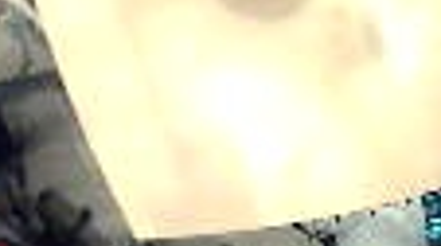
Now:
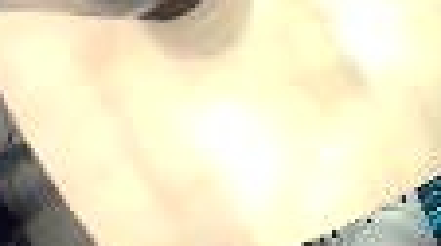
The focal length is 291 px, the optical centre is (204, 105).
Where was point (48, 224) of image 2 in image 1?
[45, 157]
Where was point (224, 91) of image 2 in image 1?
[270, 57]
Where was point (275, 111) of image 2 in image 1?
[313, 87]
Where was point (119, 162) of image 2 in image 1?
[149, 104]
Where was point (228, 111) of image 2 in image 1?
[269, 77]
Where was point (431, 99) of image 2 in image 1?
out of view
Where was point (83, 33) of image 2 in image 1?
out of view
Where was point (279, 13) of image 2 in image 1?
out of view
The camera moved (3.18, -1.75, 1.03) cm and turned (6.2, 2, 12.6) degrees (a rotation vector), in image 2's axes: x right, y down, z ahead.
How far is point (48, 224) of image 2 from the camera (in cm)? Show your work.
Same point in image 1: (45, 157)
Lens distortion: too large to triangulate
Estimated depth ~ 156.1 cm
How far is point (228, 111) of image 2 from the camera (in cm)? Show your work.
Same point in image 1: (269, 77)
Lens distortion: small
With the camera's turn undone = (269, 77) rotated by (-6.2, -2, -12.6) degrees = (254, 96)
Shift in x = 254 - 228 = 26 px
Pixels from centre = 254 - 204 = 50 px
Depth = (focal length * move right - pixels from centre * move ahead) / shift = (291 * 3.18 - 50 * 1.03) / 26 = (925.38 - 51.5) / 26 = 873.88 / 26 = 33.6 cm
